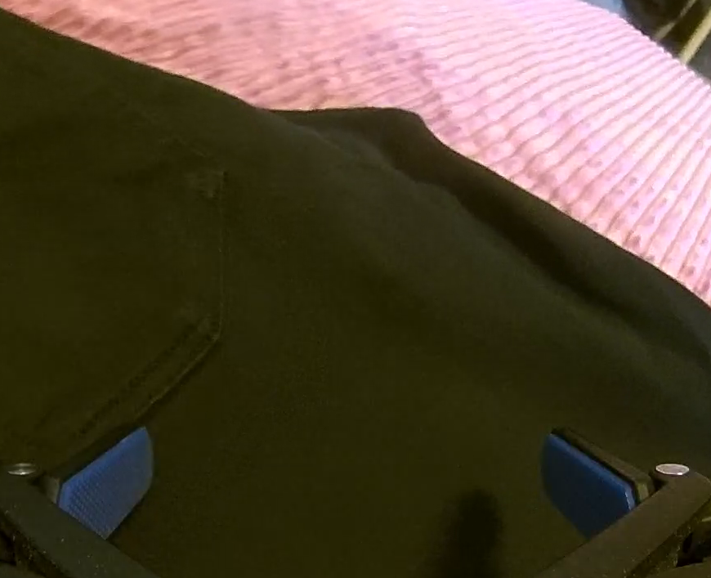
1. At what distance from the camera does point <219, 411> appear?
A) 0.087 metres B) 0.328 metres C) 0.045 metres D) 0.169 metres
D
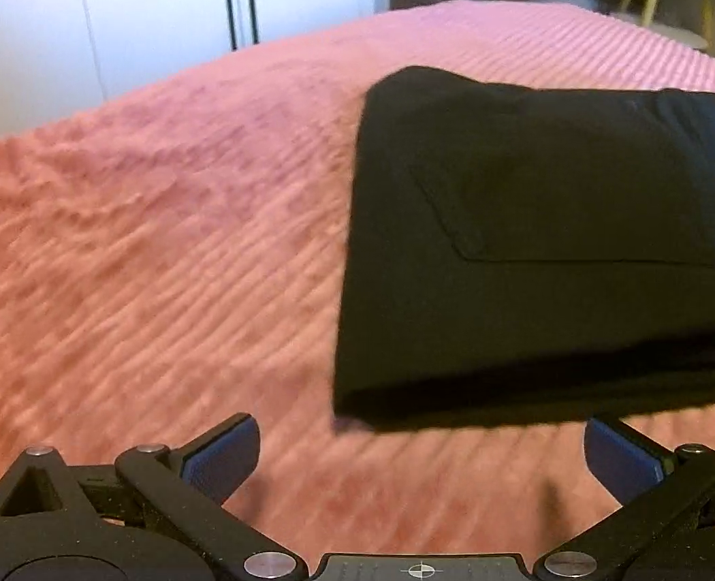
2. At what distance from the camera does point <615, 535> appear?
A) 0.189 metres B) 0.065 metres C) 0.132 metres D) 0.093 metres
B
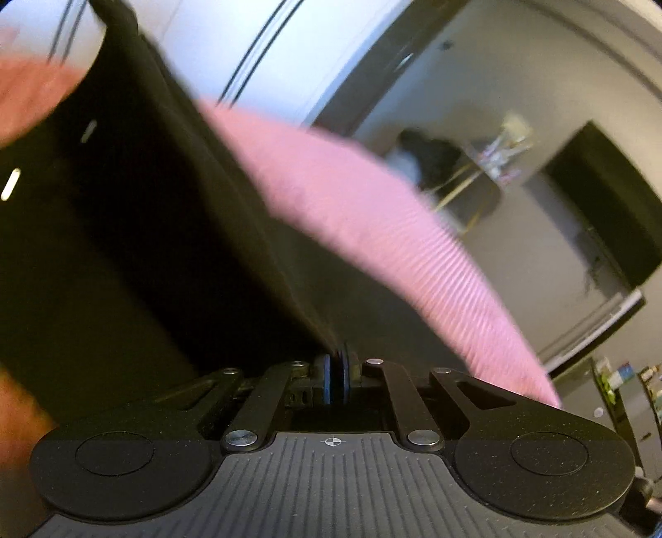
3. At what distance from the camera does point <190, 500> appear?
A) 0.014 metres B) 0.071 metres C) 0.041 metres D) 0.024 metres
C
